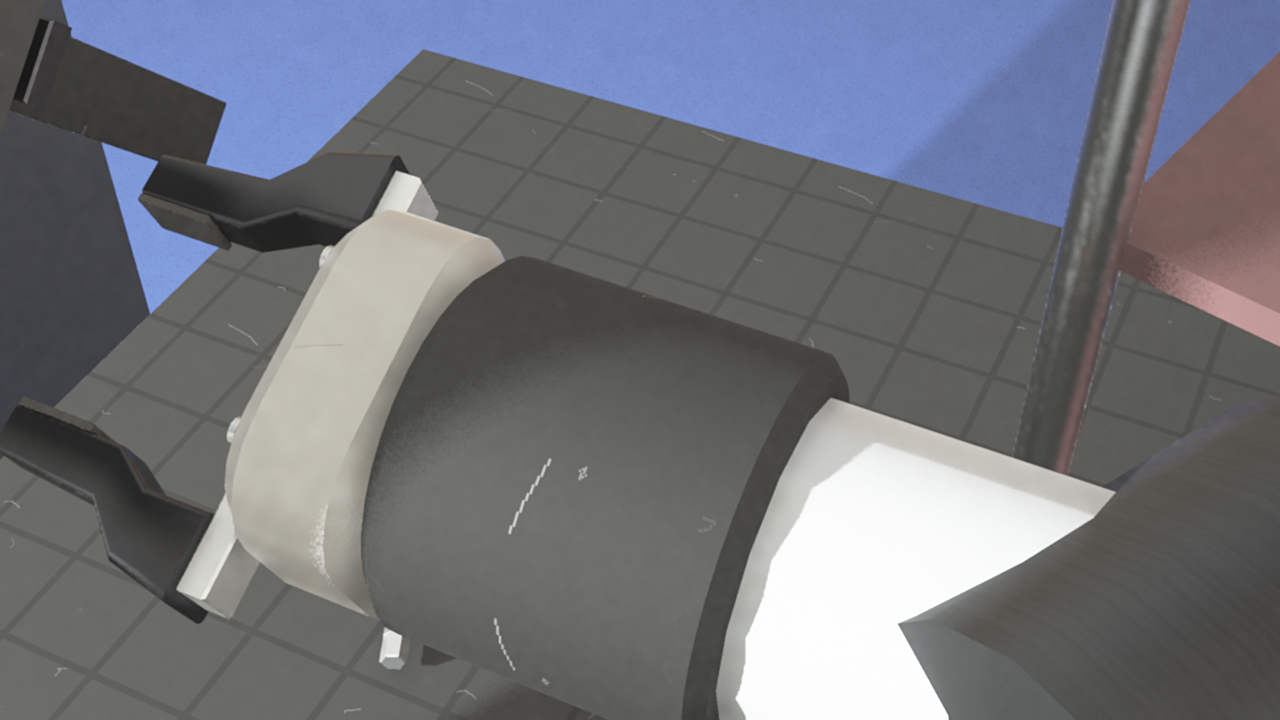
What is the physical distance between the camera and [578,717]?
0.553 meters

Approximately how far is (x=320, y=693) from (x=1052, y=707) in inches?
15.10

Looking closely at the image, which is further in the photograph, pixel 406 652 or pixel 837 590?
pixel 406 652

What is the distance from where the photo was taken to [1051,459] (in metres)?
0.362

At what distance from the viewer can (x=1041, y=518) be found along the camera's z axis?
250 mm

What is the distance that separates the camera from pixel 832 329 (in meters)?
0.688

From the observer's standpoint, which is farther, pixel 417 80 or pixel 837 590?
pixel 417 80

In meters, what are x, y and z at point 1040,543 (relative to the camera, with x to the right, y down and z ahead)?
(0.059, 0.027, 0.246)

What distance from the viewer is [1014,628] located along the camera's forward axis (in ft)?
0.750

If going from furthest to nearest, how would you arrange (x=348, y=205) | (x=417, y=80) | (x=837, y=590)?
(x=417, y=80) > (x=348, y=205) > (x=837, y=590)

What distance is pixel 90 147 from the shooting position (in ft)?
3.354

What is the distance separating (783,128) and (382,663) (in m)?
1.805

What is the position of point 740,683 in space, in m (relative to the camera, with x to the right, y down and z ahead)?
(0.016, 0.050, 0.257)

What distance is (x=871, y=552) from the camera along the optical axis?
9.77 inches

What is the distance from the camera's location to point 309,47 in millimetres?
2439

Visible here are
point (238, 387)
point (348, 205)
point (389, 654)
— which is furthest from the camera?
point (238, 387)

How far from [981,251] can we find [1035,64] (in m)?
1.767

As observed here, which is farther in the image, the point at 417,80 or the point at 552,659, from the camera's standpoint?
the point at 417,80

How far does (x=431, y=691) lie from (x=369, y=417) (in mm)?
310

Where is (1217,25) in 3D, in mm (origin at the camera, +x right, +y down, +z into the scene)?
(858, -497, 2469)

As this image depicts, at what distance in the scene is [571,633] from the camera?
257 millimetres

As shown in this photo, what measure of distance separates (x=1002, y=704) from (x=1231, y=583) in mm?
36

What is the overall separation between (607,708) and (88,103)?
0.205m
